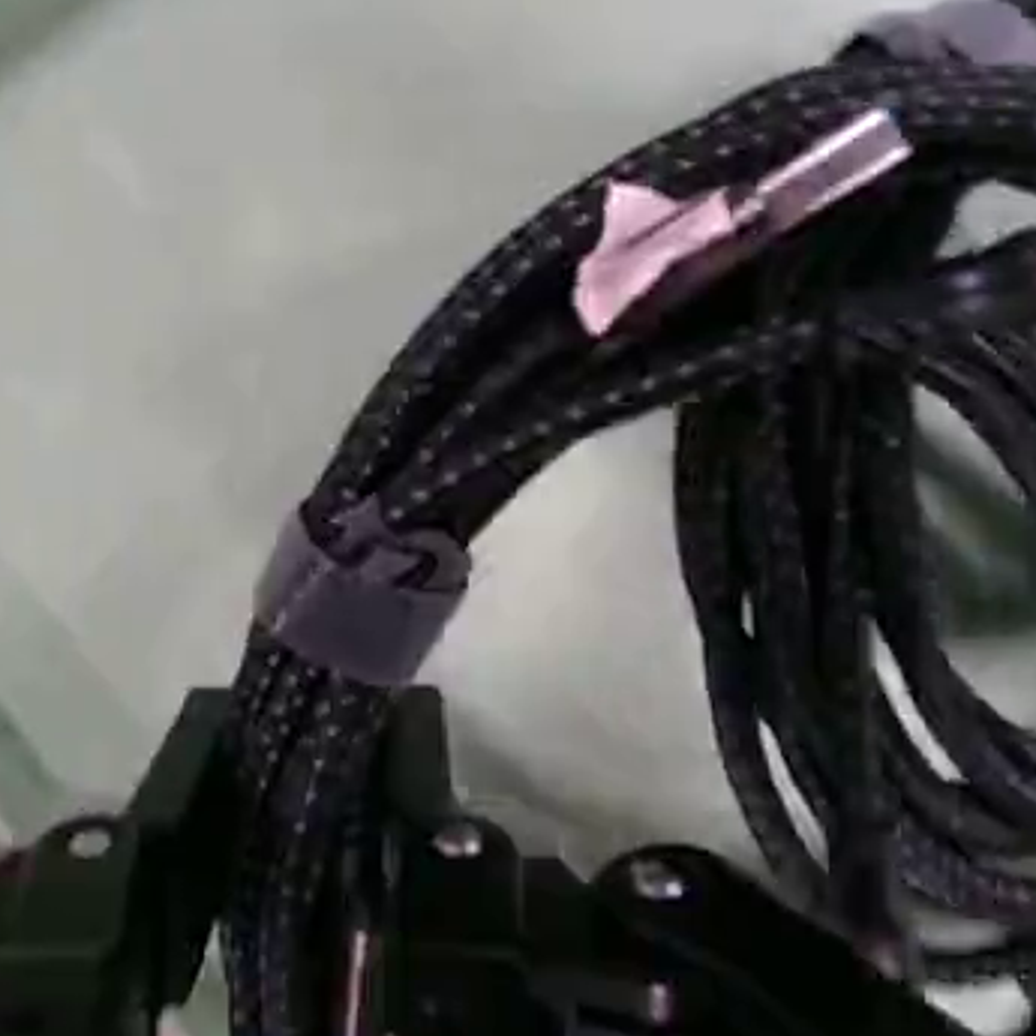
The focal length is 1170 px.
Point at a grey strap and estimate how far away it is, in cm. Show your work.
Location: (361, 608)
Endpoints: (275, 552), (443, 626)
Size in pixels = √((443 - 275)² + (626 - 552)²) = 184 px
Actual size ≈ 2.0 cm
Distance from the camera = focal length · actual size / size in pixels = 1170 · 2.0 / 184 = 12.7 cm
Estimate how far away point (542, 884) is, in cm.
11.0
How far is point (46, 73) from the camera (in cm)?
19.0
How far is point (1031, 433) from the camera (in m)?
0.174
